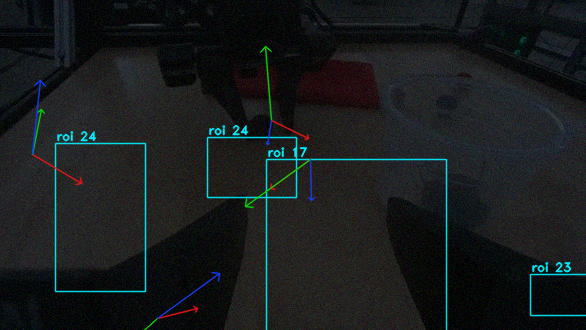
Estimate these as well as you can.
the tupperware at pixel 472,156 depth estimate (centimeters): 15.9
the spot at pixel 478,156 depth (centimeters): 15.7
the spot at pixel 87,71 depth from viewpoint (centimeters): 44.7
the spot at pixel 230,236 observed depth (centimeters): 8.6
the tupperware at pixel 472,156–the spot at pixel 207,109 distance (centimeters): 29.0
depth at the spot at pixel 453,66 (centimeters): 53.0
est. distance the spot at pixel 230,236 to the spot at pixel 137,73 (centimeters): 45.1
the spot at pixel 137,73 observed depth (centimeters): 44.8
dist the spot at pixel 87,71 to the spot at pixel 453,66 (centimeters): 60.6
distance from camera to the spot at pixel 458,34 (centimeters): 65.1
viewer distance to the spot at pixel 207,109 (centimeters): 36.0
